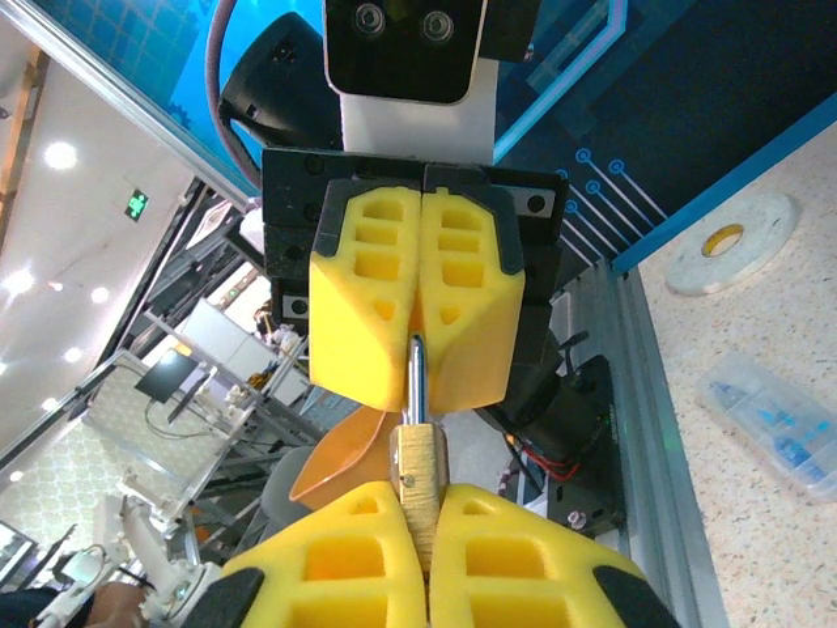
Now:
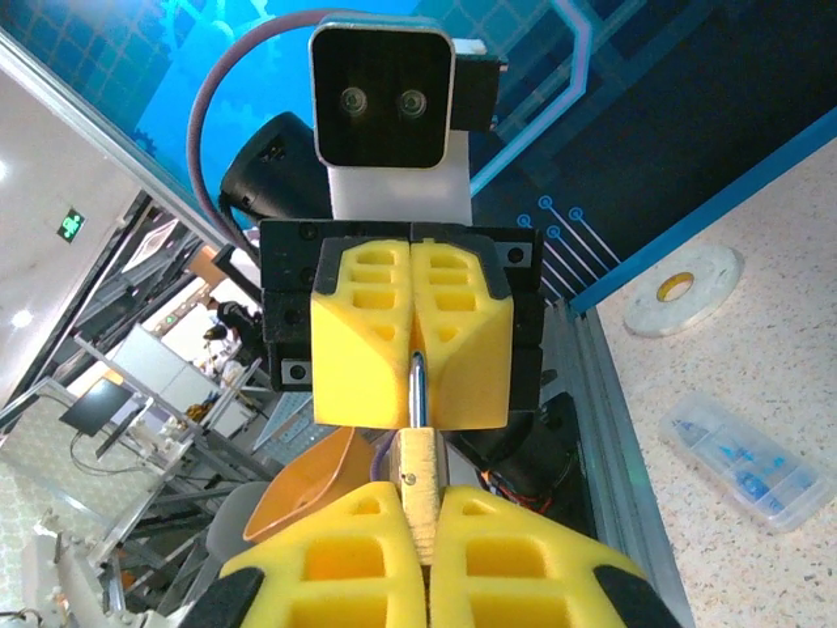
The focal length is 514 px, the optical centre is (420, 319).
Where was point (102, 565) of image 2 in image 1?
[177, 521]
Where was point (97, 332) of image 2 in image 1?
[167, 307]
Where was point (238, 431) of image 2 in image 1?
[299, 399]
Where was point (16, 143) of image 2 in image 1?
[84, 128]
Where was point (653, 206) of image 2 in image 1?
[703, 153]
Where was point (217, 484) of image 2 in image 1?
[280, 449]
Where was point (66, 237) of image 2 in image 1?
[132, 216]
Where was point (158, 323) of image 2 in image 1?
[222, 297]
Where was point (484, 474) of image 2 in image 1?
[510, 437]
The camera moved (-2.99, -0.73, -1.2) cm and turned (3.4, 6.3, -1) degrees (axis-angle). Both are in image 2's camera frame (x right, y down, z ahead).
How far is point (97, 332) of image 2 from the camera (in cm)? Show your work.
Same point in image 1: (167, 307)
Lens distortion: small
Corrected for the turn = (167, 307) rotated by (-3.4, -6.3, 1) degrees = (92, 333)
Shift in x = 92 - 97 = -5 px, too small to triangulate
Estimated depth ~ 501.9 cm
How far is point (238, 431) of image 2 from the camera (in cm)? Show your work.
Same point in image 1: (299, 399)
Lens distortion: small
Corrected for the turn = (299, 399) rotated by (-3.4, -6.3, 1) degrees = (234, 431)
Shift in x = 234 - 238 = -4 px, too small to triangulate
Estimated depth ~ 392.8 cm
